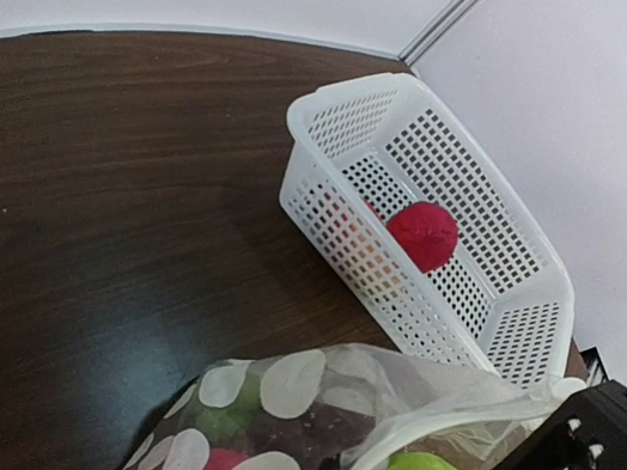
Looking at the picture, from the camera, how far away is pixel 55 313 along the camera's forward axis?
231mm

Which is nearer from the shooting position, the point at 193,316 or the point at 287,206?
the point at 193,316

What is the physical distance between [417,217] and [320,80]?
0.267 meters

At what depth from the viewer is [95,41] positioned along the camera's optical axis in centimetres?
36.1

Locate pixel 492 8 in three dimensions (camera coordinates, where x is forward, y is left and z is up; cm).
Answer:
(64.3, -33.4, 44.4)

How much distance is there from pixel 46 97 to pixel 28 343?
0.729 feet

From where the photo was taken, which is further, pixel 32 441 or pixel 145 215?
pixel 145 215

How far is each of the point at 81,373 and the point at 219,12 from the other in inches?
18.29

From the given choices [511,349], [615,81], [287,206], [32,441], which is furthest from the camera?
[615,81]

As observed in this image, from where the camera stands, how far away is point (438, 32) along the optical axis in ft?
2.375

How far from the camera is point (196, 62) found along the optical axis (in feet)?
1.390

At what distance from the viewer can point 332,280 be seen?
37.3 centimetres

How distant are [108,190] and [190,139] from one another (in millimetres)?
101

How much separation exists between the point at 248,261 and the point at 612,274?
64.3cm

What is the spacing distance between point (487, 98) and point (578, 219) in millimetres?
286

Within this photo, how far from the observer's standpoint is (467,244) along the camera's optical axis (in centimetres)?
49.1

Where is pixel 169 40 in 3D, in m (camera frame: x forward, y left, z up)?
(0.418, 0.170, 0.230)

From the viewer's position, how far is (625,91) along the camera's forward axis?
0.508m

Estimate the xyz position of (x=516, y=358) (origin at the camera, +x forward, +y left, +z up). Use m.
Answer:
(0.384, -0.220, -0.132)

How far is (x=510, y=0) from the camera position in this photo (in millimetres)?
613

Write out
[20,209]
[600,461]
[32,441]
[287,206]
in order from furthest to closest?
[287,206] → [20,209] → [32,441] → [600,461]

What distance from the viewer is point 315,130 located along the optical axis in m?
0.349
